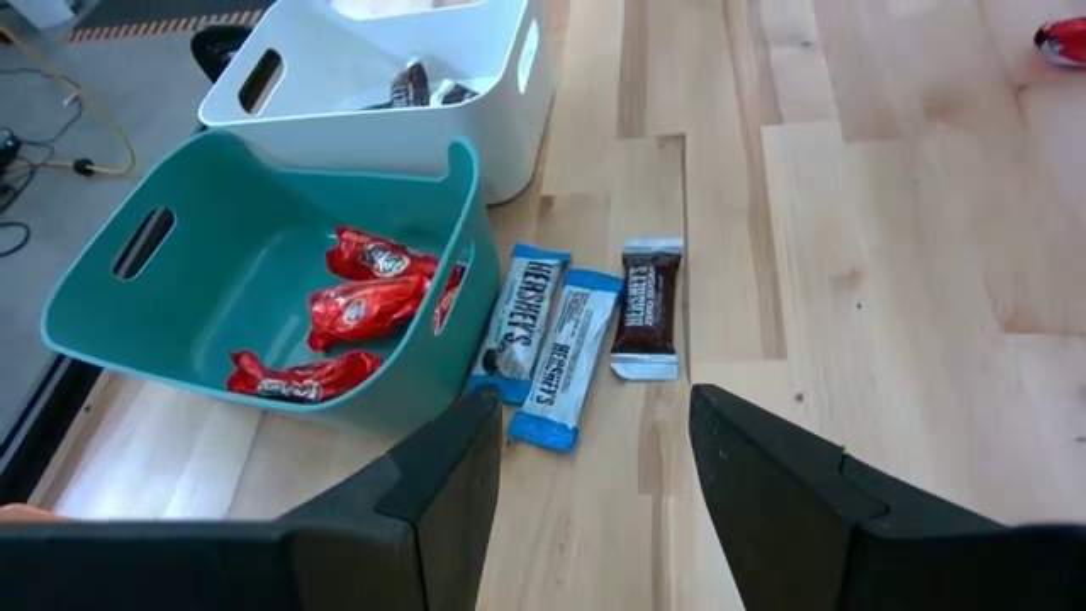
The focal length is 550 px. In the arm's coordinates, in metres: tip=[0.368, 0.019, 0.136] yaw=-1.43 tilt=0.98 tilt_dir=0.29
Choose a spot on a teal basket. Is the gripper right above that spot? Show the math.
Teal basket: pixel (162, 297)
Where the gripper would land: (648, 553)
Error right in the picture ~ -0.255 m
Error up in the picture ~ 0.137 m
Picture right, in the arm's axes = (cos(yaw), sin(yaw)) = (cos(-1.43), sin(-1.43)) = (0.140, -0.990)
Picture up, in the arm's axes = (-sin(yaw), cos(yaw)) = (0.990, 0.140)
Move = error right * picture right + error up * picture up = -0.255 * (0.140, -0.990) + 0.137 * (0.990, 0.140) = (0.100, 0.272) m
Target = tip + move = (0.368, 0.019) + (0.100, 0.272) = (0.468, 0.291) m
Distance to move = sqrt(0.100**2 + 0.272**2) = 0.290 m
Lined up (within 0.02 m)? 0.290 >= 0.02, so no
